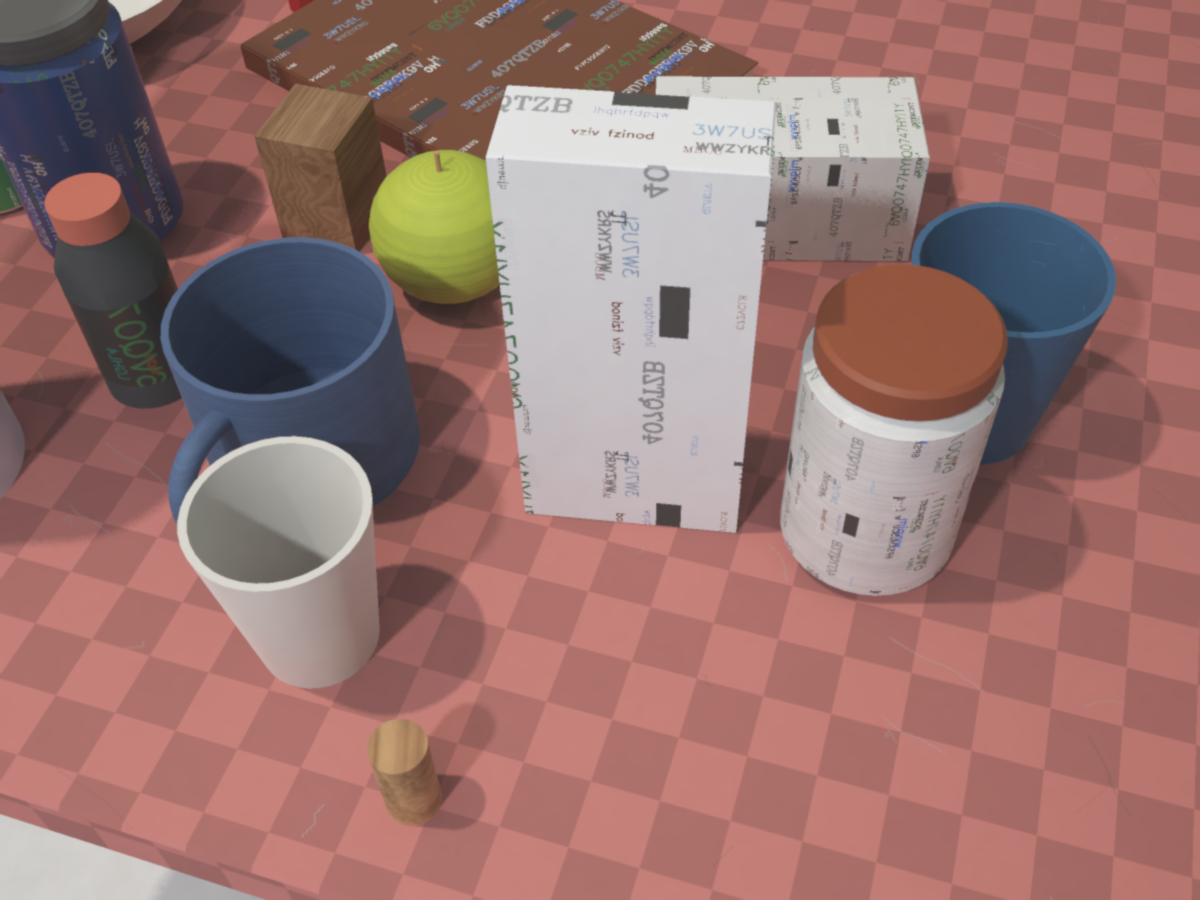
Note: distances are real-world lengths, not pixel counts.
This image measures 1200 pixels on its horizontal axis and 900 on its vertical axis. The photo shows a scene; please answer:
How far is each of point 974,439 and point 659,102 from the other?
158 millimetres

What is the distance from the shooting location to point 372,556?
0.467m

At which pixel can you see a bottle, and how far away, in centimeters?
[114, 286], 53.7 centimeters

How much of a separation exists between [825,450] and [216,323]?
0.263 metres

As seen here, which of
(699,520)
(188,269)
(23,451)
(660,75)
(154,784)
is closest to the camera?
(154,784)

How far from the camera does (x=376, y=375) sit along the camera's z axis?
50.9 centimetres

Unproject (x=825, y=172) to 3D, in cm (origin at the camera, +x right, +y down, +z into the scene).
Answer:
(10.4, -12.8, 60.2)

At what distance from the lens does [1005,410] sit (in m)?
0.526

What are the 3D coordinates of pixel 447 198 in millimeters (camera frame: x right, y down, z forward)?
(-68, -112, 583)

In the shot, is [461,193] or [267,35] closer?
[461,193]

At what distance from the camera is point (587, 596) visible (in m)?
0.523

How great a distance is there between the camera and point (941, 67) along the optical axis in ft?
2.447

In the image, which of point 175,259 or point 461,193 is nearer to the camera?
point 461,193

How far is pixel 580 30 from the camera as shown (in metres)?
0.750

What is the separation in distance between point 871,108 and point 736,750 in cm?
31.5

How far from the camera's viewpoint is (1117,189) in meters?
0.674

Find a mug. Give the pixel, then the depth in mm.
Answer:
(288, 344), 585 mm

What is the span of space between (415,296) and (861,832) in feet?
1.033

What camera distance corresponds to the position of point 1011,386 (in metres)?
0.511
